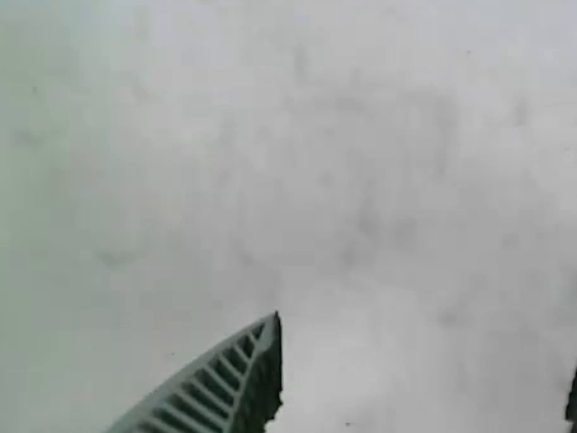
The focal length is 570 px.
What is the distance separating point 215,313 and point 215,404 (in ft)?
0.263

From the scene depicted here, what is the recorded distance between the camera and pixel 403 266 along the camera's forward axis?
6.74 inches

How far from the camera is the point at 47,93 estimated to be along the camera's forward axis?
0.636 feet

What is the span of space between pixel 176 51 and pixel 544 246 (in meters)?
0.130

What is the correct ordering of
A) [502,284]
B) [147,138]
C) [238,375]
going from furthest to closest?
[147,138]
[502,284]
[238,375]

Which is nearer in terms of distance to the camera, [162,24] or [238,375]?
[238,375]

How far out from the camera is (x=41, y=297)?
18.6 cm

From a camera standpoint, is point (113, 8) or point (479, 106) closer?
point (479, 106)

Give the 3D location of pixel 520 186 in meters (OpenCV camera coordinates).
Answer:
(0.069, -0.009, 0.170)

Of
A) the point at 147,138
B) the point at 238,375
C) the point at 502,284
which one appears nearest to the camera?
the point at 238,375

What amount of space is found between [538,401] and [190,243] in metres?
0.113

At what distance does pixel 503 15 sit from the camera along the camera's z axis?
177mm

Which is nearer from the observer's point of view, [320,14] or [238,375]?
[238,375]

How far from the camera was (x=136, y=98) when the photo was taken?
18.9cm

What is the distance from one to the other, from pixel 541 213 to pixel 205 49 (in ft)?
0.382

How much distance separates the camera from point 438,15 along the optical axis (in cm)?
18.0

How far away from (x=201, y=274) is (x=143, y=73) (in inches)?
2.69

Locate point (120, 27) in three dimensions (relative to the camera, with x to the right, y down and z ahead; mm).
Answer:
(-55, -62, 193)

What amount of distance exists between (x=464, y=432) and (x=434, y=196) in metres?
0.069

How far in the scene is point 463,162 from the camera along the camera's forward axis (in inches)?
6.80

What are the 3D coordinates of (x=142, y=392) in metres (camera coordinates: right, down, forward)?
(-0.045, 0.054, 0.177)

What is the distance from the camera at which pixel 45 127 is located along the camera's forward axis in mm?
192

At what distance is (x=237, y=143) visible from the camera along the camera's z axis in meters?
0.183
